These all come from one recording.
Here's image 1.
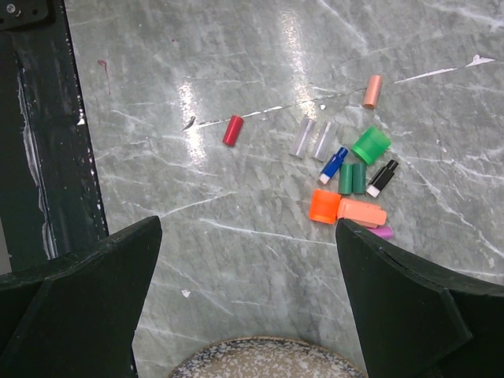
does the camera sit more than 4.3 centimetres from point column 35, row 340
yes
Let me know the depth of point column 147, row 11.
roughly 33.7 centimetres
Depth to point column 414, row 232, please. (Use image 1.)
roughly 31.3 centimetres
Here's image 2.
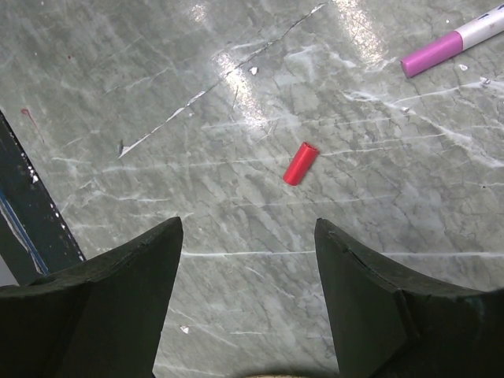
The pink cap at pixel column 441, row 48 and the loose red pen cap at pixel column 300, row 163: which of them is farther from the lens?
the loose red pen cap
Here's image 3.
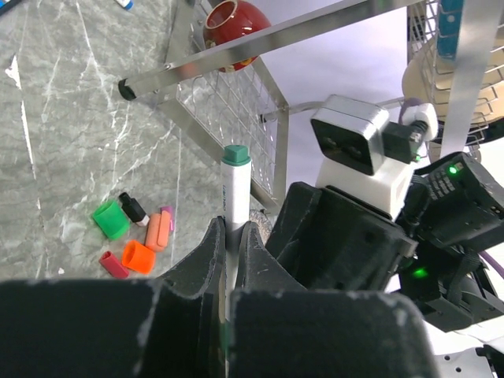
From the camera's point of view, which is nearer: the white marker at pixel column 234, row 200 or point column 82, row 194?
the white marker at pixel column 234, row 200
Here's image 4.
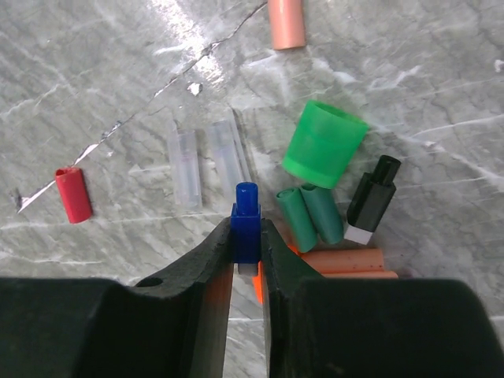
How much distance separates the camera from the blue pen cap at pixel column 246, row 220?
roughly 12.5 centimetres
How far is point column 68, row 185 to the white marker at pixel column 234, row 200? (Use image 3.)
roughly 20.3 centimetres
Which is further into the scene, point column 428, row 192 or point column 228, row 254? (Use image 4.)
point column 428, row 192
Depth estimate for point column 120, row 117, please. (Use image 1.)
roughly 33.9 centimetres
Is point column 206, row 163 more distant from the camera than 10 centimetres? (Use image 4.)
yes
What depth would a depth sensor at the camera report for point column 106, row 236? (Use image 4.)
roughly 18.9 centimetres
